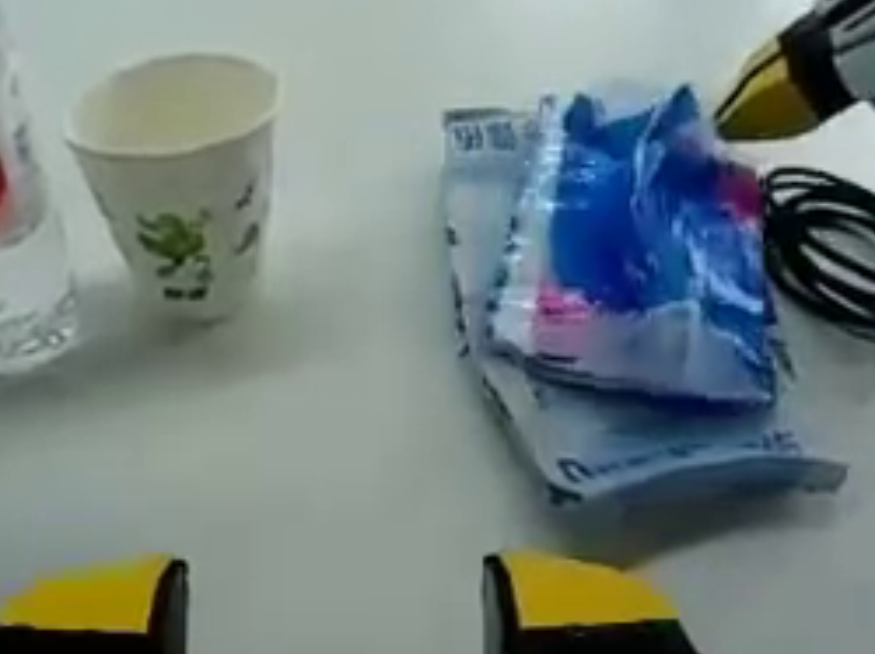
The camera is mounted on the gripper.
The true width of the paper cup at (201, 218) is six centimetres.
The actual distance between the paper cup at (201, 218) and the blue wipes packet at (631, 288) is close to fifteen centimetres.
In real life, the paper cup at (201, 218) is about nine centimetres long.
In camera coordinates, the blue wipes packet at (631, 288) has a depth of twenty-four centimetres.
